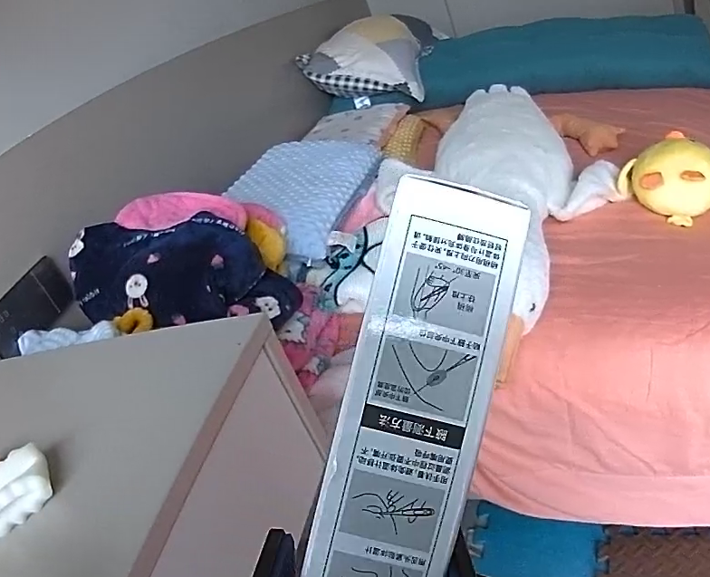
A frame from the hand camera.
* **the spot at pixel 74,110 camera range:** 0.879 meters
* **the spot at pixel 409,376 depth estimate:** 0.097 meters
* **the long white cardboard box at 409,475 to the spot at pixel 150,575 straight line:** 0.264 meters
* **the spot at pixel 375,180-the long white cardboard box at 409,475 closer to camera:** the long white cardboard box at 409,475
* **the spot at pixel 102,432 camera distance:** 0.388 meters
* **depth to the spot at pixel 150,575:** 0.280 meters
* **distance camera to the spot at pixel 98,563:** 0.279 meters
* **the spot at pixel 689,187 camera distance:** 0.860 meters
